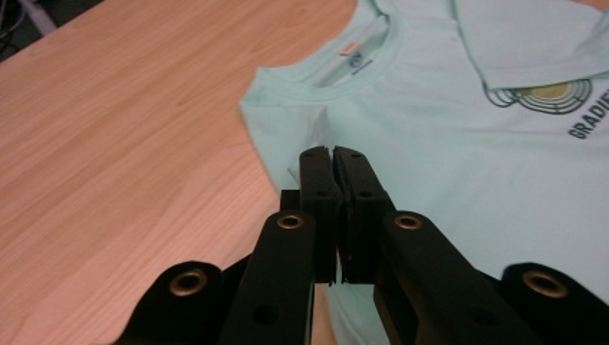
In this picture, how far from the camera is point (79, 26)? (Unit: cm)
30.5 centimeters
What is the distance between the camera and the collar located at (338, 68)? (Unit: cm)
23.9 centimeters
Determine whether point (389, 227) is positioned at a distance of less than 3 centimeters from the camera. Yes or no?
no
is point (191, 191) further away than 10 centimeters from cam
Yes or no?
yes
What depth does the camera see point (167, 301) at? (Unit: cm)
5.5 centimeters
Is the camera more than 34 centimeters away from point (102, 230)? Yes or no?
no
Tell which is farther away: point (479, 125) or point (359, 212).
point (479, 125)
